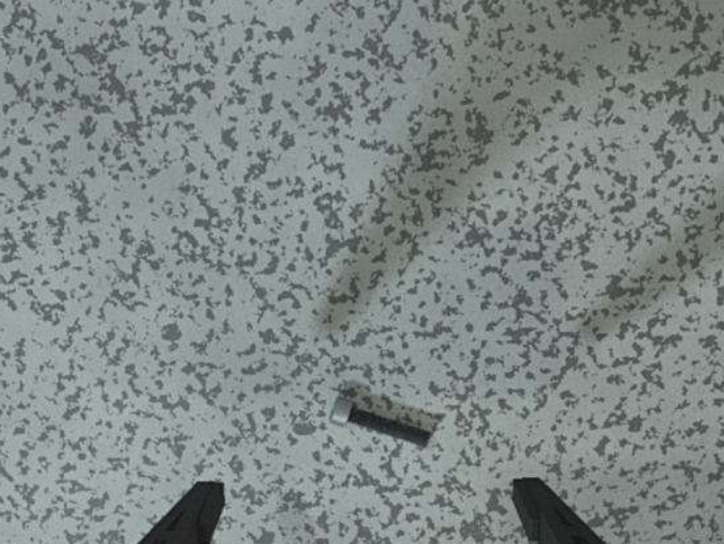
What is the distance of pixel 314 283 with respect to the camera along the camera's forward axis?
0.173m

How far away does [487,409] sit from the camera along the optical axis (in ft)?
0.586

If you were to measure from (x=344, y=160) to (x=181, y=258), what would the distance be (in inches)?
2.04

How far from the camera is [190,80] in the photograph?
0.164 metres

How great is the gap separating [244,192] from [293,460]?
0.256 feet

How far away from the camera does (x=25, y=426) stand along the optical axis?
0.606 feet

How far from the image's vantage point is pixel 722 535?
184 mm

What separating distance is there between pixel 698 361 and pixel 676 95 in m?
0.072

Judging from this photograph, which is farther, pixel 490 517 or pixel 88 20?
pixel 490 517

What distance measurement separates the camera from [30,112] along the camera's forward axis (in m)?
0.167

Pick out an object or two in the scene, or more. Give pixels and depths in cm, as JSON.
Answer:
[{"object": "bolt", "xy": [376, 422], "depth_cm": 17.5}]

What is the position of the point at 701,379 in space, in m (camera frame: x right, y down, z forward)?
(0.094, 0.030, 0.175)

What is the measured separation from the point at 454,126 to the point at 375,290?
4.8 centimetres

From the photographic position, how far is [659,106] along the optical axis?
0.161 m

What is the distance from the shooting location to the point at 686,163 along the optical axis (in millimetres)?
163

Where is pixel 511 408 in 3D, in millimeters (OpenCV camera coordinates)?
(42, 38, 178)
